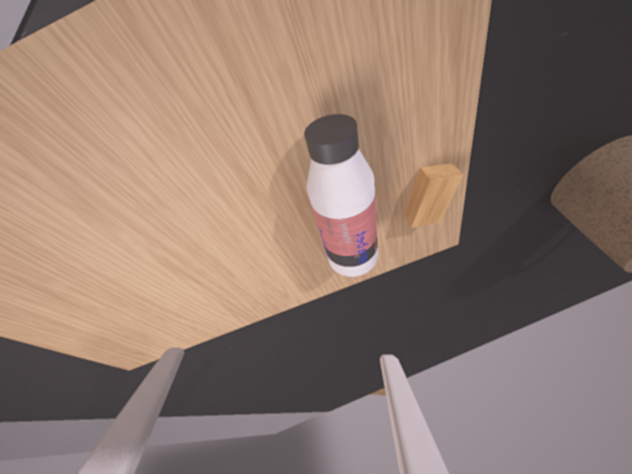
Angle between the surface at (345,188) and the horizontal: 21°
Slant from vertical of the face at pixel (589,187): 2°
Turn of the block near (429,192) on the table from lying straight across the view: 89°
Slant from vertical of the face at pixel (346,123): 0°
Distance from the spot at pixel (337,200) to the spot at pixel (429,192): 4 in
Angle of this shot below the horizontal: 40°
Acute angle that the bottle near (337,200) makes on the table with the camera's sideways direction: 78°
